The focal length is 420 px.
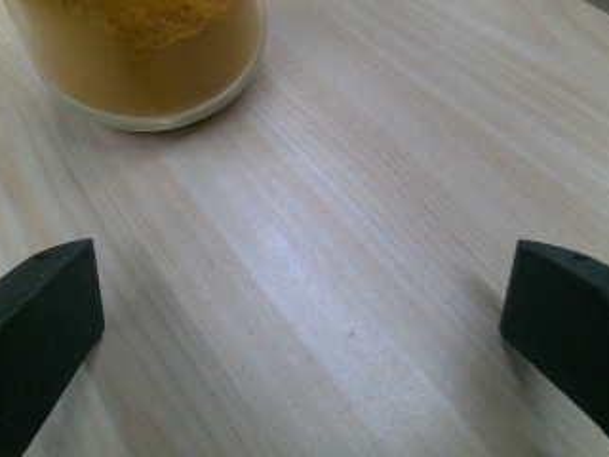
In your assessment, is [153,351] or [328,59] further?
[328,59]

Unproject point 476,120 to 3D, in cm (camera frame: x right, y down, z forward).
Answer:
(6.8, -4.3, 17.3)

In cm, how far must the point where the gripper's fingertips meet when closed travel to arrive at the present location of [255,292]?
2.8

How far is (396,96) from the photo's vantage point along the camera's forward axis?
0.176 m

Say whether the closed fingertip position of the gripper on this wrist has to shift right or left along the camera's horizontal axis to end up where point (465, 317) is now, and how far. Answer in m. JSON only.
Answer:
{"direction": "right", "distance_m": 0.053}

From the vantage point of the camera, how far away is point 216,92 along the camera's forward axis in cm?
15.0

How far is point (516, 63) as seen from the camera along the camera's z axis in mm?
189

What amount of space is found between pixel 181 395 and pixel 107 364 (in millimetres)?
25

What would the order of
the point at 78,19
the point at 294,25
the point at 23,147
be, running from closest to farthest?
the point at 78,19, the point at 23,147, the point at 294,25

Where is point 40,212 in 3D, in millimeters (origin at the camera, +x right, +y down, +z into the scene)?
(-94, -6, 139)

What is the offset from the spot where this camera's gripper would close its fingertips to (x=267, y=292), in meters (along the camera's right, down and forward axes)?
(-0.010, 0.014, 0.021)

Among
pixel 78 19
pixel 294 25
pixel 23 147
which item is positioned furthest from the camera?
pixel 294 25

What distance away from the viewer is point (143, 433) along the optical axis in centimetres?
11.1

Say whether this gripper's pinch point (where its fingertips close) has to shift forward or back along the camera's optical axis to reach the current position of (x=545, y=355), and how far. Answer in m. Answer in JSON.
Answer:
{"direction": "back", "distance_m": 0.022}

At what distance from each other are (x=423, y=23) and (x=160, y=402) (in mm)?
192

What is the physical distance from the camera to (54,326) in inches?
2.90

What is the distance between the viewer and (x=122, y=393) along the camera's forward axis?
0.377 ft

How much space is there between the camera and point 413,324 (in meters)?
0.133

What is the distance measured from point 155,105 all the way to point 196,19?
1.30 inches

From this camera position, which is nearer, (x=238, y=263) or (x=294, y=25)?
(x=238, y=263)

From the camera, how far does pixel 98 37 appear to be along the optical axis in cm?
11.9

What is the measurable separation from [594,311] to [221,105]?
12.8 centimetres

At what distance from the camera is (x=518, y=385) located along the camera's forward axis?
12.8cm

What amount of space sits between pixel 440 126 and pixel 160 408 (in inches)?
5.65

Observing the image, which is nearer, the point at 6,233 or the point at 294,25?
the point at 6,233

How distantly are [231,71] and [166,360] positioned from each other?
10.3 cm

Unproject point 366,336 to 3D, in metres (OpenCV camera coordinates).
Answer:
(0.019, 0.033, 0.130)
